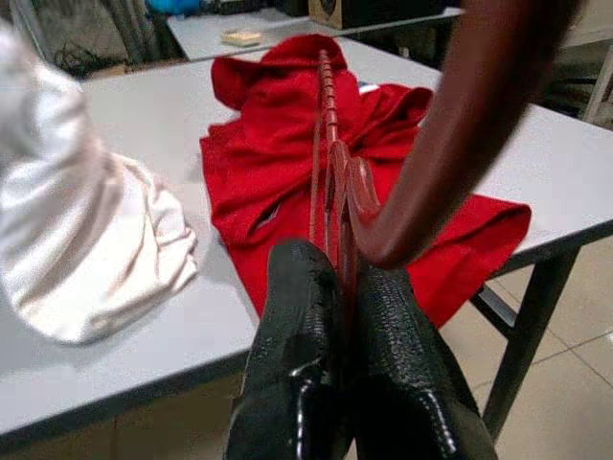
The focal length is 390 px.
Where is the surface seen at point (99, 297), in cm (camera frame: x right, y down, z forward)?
(-12.1, 4.1, 22.9)

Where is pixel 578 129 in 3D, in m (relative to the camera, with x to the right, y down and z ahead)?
(0.268, -0.096, 0.382)

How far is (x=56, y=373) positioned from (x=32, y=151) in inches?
4.92

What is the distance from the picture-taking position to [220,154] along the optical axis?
36.8 cm

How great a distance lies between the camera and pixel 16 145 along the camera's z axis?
0.221 meters

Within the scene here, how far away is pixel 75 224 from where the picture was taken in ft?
0.788

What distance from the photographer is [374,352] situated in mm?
59

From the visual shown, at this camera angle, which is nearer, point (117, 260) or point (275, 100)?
point (117, 260)

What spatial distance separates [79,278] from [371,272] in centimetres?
22.1

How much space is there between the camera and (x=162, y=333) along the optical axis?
0.219m

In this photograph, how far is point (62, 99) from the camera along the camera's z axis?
234mm

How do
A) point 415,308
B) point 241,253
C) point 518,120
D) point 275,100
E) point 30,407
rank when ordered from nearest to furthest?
point 518,120
point 415,308
point 30,407
point 241,253
point 275,100

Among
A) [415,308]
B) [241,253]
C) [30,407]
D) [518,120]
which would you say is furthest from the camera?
[241,253]

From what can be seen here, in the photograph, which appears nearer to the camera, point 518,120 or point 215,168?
point 518,120

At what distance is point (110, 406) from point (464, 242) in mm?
216

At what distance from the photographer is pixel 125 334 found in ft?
0.716

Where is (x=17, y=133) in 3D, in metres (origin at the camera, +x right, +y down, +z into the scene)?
(-0.160, -0.052, 0.219)

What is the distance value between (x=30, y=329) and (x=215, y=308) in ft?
0.341

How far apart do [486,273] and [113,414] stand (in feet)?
0.701

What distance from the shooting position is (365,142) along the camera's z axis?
0.335m

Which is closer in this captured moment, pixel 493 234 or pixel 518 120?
pixel 518 120

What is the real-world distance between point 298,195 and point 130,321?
139mm

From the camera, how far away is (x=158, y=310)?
0.760ft
